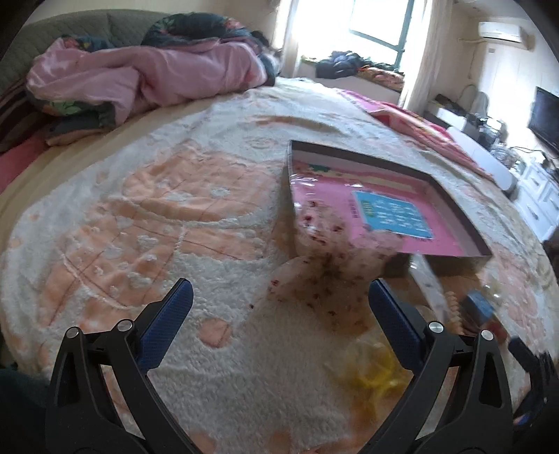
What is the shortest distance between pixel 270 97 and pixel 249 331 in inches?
31.70

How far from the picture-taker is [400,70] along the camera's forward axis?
220.1cm

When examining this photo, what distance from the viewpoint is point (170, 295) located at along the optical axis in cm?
8.6

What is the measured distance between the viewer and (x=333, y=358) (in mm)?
128

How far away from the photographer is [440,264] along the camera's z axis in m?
0.183

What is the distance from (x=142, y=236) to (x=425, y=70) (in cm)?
318.4

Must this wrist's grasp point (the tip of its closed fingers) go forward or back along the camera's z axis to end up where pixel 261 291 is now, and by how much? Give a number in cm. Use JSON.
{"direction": "forward", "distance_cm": 3.4}

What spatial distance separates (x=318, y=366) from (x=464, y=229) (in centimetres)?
32.4

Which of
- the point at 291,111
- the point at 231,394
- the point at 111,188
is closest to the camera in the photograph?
the point at 231,394

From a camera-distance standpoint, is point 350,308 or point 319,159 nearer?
point 350,308

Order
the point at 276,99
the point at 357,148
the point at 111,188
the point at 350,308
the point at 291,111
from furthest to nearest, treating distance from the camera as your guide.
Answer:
1. the point at 276,99
2. the point at 291,111
3. the point at 357,148
4. the point at 111,188
5. the point at 350,308

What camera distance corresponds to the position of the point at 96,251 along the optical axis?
0.153 m

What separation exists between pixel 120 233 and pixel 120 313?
8.9 centimetres

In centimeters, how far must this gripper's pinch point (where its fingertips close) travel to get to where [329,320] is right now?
5.7

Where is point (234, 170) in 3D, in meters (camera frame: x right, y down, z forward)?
(-0.065, -0.076, 0.305)

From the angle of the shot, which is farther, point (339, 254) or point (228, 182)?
point (228, 182)

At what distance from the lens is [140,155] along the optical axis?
300 millimetres

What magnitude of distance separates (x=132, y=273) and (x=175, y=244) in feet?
0.163

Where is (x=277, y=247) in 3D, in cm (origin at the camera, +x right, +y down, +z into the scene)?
(-0.1, 2.4, 20.6)

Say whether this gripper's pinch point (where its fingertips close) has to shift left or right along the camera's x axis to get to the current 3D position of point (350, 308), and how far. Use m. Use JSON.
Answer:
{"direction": "right", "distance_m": 0.053}

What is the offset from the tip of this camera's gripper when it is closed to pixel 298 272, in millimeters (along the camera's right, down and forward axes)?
(13, -2, 8)

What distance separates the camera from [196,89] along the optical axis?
1.829 ft

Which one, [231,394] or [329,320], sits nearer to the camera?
[231,394]

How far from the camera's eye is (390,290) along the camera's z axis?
0.091m

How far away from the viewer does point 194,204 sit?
233mm

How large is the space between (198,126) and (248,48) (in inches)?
22.22

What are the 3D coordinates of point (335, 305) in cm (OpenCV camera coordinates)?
(4.1, 6.0, 14.5)
